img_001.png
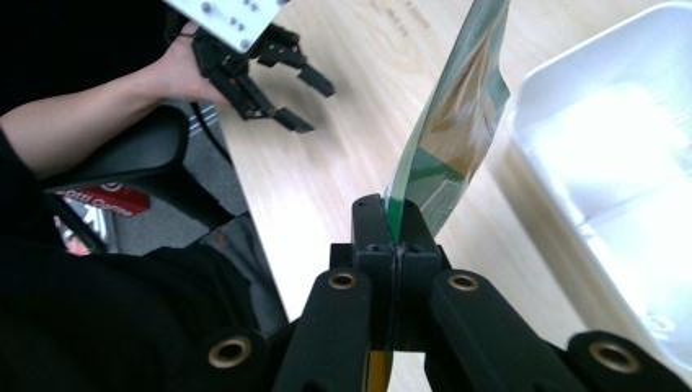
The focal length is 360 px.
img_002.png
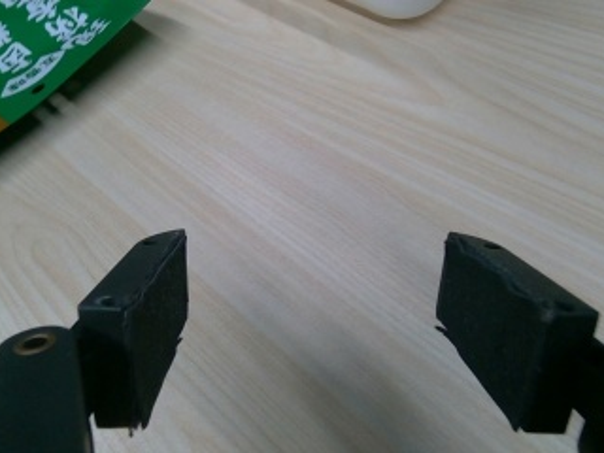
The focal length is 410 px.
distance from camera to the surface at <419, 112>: 192 millimetres
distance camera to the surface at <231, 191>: 177 millimetres
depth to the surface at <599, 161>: 173 millimetres
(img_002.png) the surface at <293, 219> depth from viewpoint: 168 millimetres
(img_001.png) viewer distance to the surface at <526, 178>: 338 millimetres
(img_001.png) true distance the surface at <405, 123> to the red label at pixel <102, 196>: 1177 millimetres
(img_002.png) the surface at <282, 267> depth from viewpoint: 157 millimetres
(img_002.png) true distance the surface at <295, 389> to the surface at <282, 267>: 45 millimetres
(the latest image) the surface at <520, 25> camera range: 217 millimetres
